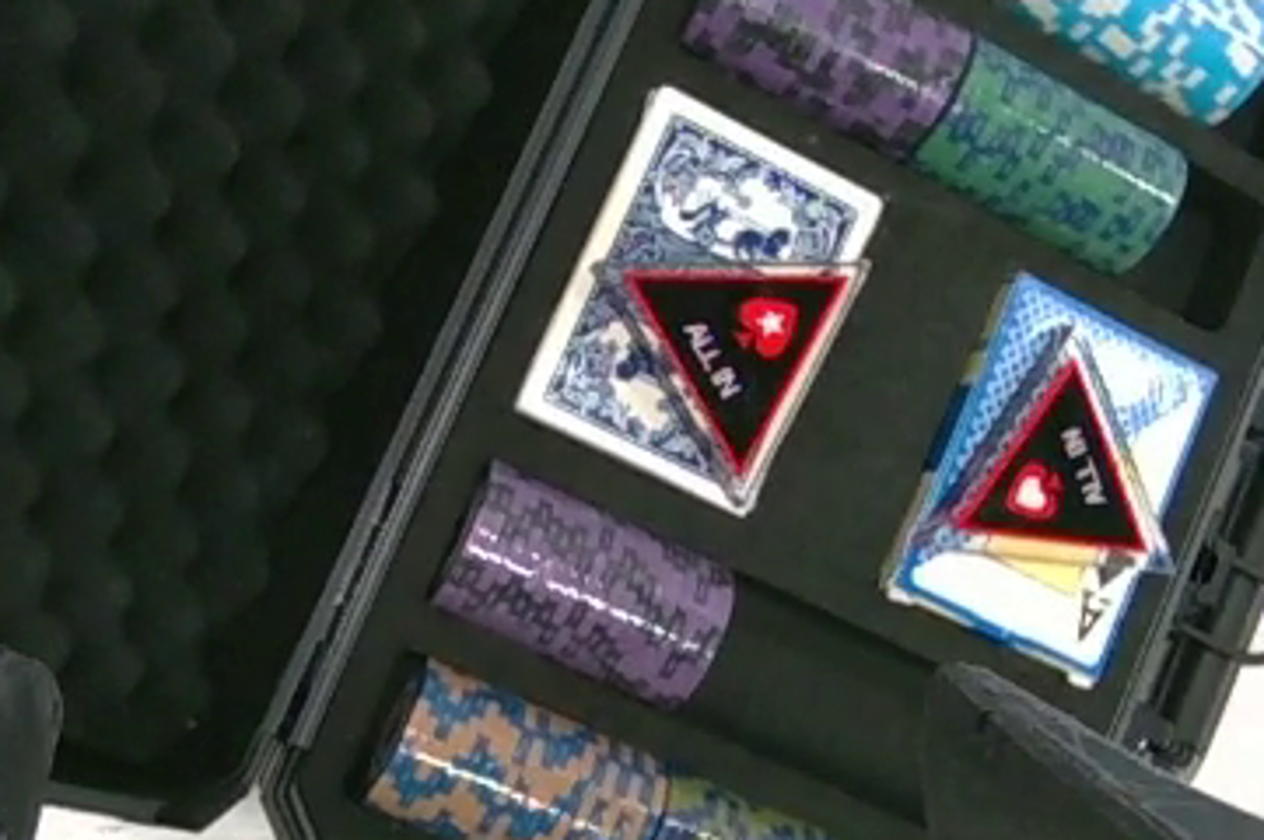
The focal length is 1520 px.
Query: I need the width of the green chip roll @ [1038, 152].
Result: About 0.04 m.
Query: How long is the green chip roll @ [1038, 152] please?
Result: About 0.07 m.
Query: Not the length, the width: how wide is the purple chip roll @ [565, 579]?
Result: About 0.04 m.
